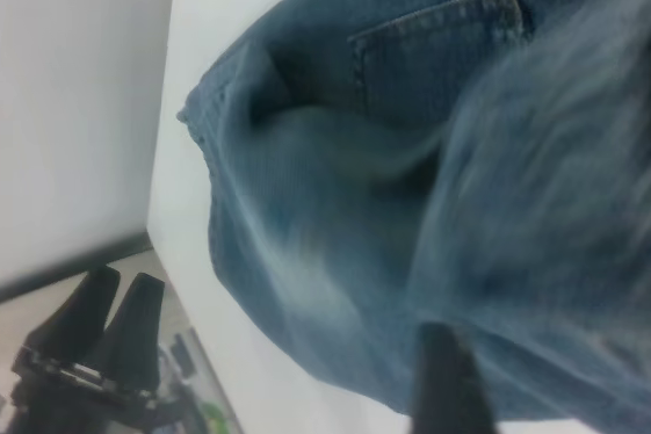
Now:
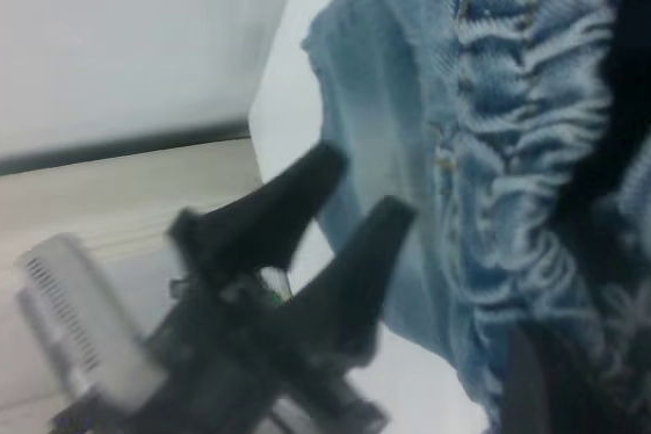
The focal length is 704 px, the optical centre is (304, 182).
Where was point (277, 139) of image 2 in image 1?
[178, 239]
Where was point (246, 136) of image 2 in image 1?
[150, 247]
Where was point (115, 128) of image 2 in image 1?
[8, 269]
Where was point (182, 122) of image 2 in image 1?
[78, 247]
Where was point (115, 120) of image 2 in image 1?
[7, 260]
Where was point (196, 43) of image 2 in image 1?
[76, 163]
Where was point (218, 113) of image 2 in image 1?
[114, 230]
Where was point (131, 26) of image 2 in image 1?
[5, 159]
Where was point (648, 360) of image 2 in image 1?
on the gripper
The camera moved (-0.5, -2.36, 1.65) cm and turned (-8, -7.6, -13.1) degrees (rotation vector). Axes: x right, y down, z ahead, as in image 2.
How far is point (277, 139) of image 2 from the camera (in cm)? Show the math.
Match in image 1: (178, 239)
Lens distortion: small
Without the rotation = (178, 239) rotated by (8, 7.6, 13.1) degrees = (274, 122)
Shift in y = 122 - 139 = -17 px
Pixels from centre = 122 - 182 = -60 px
Depth = (focal length * move down - pixels from centre * move ahead) / shift = (704 * (-2.36) - (-60) * 1.65) / (-17) = (-1661.44 - (-99)) / (-17) = -1562.44 / (-17) = 91.9 cm
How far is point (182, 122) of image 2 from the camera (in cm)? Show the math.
Match in image 1: (78, 247)
Lens distortion: small
Without the rotation = (78, 247) rotated by (8, 7.6, 13.1) degrees = (179, 108)
Shift in y = 108 - 122 = -14 px
Pixels from centre = 108 - 182 = -74 px
Depth = (focal length * move down - pixels from centre * move ahead) / shift = (704 * (-2.36) - (-74) * 1.65) / (-14) = (-1661.44 - (-122.1)) / (-14) = -1539.34 / (-14) = 110.0 cm
